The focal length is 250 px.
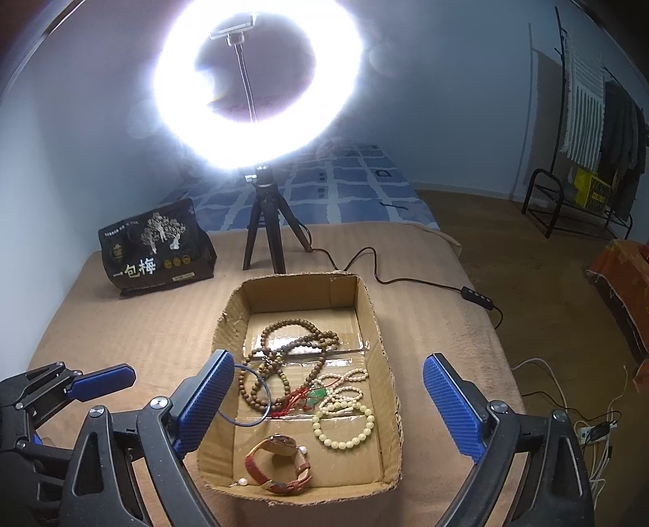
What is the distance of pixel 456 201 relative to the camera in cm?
145.9

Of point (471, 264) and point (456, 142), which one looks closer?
point (471, 264)

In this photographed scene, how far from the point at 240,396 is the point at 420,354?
0.23m

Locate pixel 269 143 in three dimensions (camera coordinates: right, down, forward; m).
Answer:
(-0.073, -0.177, 0.279)

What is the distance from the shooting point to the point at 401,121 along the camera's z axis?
4.225 ft

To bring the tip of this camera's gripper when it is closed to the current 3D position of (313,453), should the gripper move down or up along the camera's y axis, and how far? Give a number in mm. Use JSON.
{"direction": "down", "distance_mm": 138}

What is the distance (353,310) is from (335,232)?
0.23 m

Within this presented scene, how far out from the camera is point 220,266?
18.18 inches

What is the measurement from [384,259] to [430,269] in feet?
0.29

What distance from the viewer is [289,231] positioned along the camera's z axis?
0.54 meters

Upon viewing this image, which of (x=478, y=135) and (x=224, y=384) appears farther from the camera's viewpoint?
(x=478, y=135)

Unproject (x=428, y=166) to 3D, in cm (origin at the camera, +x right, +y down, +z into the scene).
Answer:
(70.1, -78.9, 148.6)

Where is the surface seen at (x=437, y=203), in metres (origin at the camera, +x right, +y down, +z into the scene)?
(0.712, -0.497, 1.426)

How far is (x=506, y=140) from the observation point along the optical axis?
4.044 feet

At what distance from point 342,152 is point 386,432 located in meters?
1.24

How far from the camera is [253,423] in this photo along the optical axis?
0.22m

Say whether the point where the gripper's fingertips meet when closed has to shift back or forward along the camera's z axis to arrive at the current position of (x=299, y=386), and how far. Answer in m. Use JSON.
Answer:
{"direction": "forward", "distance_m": 0.145}

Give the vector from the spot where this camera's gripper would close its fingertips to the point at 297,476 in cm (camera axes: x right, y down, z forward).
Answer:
(-2.9, 15.3, 5.8)

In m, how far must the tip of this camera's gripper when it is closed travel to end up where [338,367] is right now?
0.18

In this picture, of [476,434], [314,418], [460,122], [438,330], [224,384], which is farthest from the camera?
[460,122]

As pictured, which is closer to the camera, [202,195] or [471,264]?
[202,195]

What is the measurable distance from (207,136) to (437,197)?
158.4 centimetres

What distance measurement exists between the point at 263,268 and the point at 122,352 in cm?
30.8

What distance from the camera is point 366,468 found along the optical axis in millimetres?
195

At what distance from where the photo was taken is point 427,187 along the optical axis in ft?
5.21

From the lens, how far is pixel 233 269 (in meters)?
0.45

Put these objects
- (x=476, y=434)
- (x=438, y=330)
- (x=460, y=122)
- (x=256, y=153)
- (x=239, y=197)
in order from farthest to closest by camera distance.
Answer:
(x=460, y=122)
(x=239, y=197)
(x=438, y=330)
(x=256, y=153)
(x=476, y=434)
